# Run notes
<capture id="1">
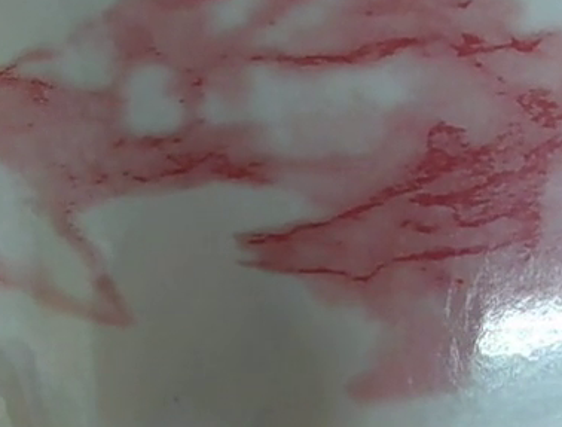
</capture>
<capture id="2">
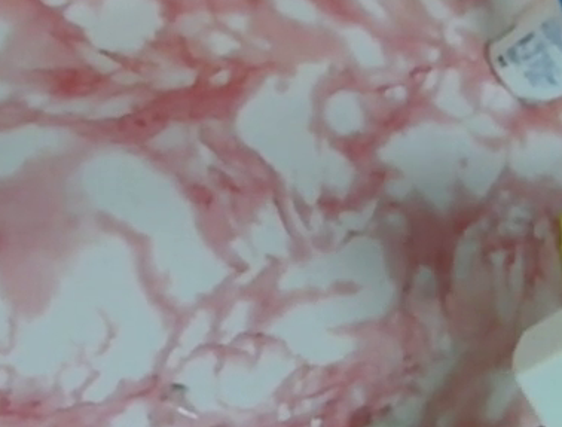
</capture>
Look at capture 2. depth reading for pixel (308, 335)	12 inches
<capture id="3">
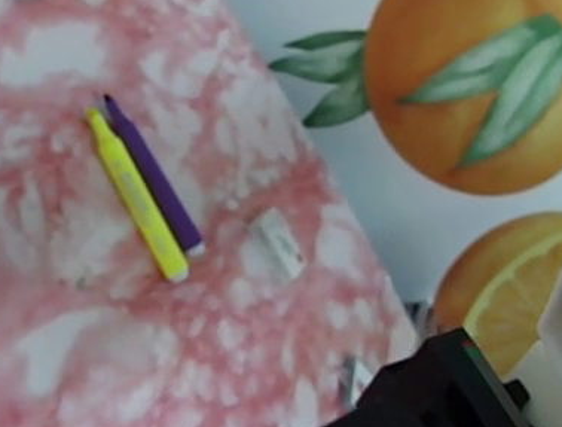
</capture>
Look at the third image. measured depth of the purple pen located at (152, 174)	16 inches
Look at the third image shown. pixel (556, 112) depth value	24 inches
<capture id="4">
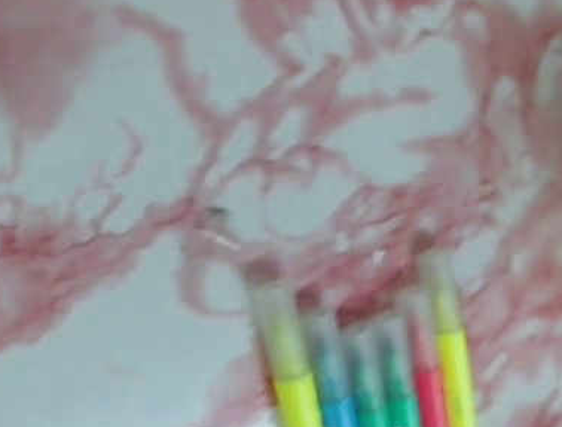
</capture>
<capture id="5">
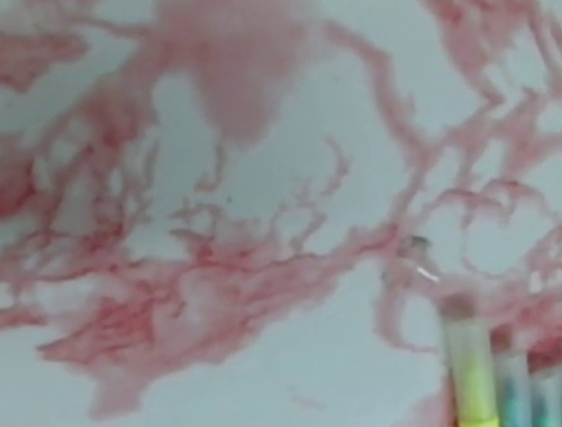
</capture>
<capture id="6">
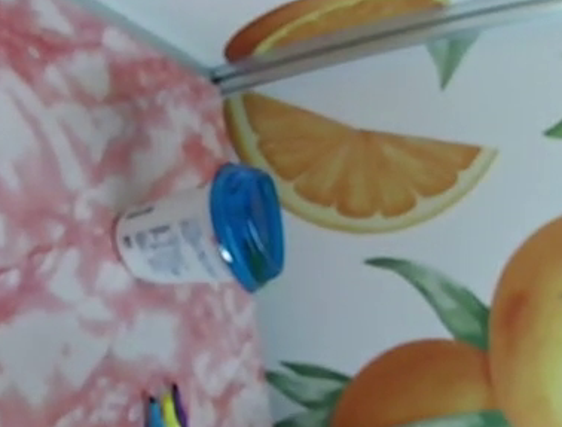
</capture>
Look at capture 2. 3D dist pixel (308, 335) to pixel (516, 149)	10 inches
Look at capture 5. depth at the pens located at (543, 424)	8 inches
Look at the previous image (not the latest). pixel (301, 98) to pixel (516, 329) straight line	5 inches
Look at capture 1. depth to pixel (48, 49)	3 inches
